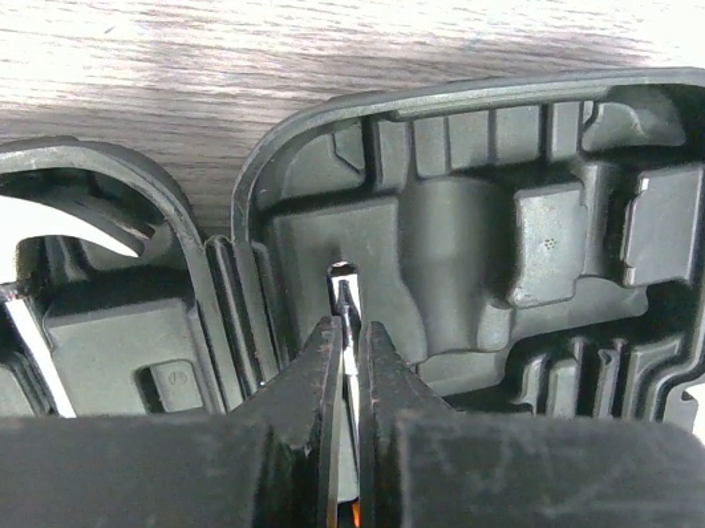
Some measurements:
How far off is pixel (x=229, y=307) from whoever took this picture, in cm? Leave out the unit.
14.2

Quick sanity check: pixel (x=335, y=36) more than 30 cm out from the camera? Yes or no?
no

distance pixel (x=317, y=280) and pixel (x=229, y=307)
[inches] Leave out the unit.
1.0

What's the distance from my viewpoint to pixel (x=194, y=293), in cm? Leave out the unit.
14.0

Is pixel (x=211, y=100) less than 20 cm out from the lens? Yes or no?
yes

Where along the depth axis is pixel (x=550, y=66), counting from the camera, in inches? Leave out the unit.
6.1

